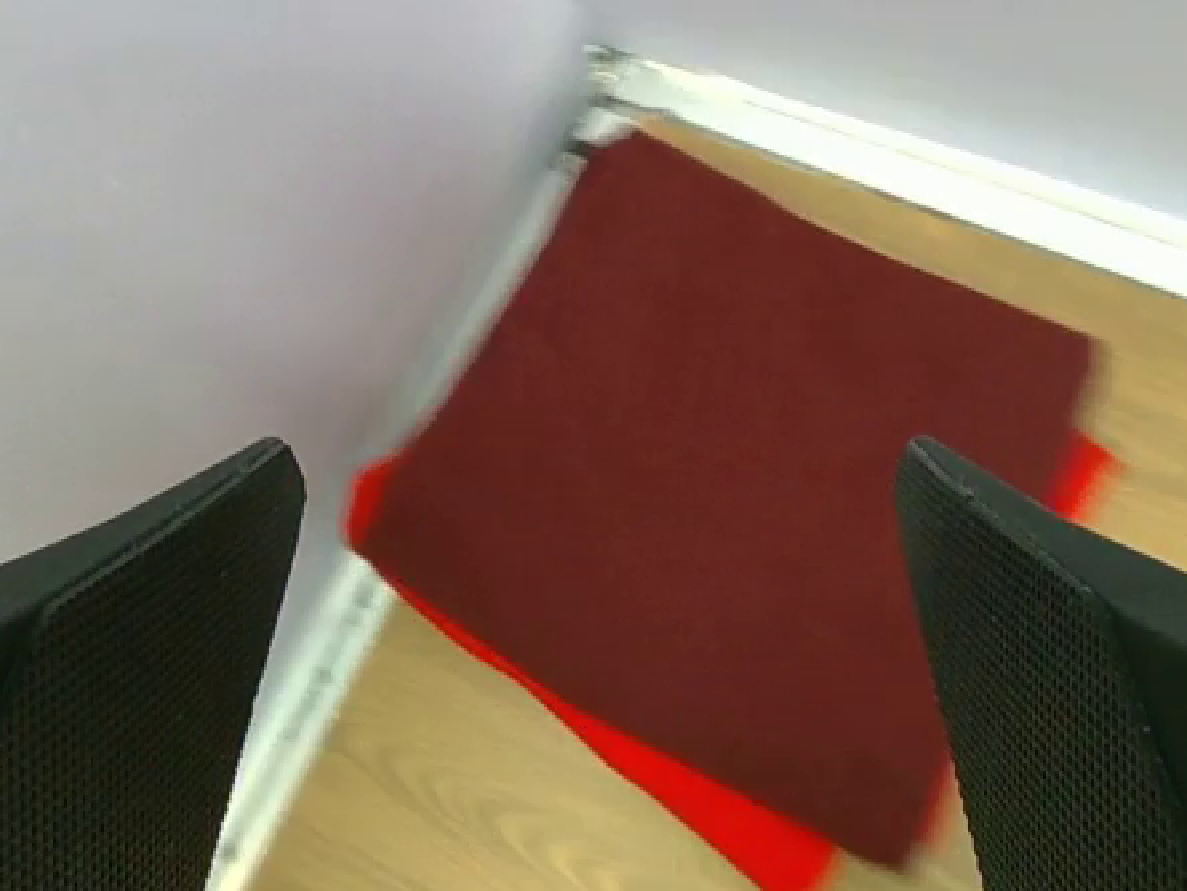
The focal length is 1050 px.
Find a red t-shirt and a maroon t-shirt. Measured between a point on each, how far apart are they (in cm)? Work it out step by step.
Red t-shirt: pixel (684, 801), depth ≈ 40.0 cm
Maroon t-shirt: pixel (737, 454), depth ≈ 43.6 cm
Offset in the image plane ≈ 13.2 cm
Depth offset = 43.6 - 40.0 = 3.6 cm
Distance = √(offset in the image plane² + depth offset²) = √(13.2² + 3.6²) = 13.7 cm
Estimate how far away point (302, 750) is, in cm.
45.1
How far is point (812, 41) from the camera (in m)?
0.463
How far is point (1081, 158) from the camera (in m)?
0.447
